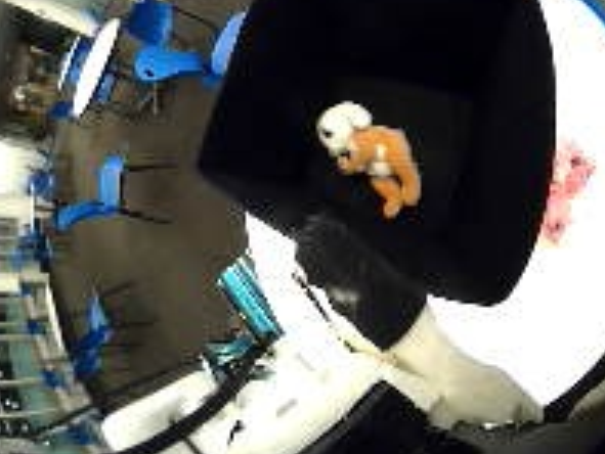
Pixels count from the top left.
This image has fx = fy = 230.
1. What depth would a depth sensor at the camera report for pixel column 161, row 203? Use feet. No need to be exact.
It's 6 feet away.
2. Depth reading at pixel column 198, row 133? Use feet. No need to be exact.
Maybe 6 feet.
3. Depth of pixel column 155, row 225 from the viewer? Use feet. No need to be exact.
6 feet.
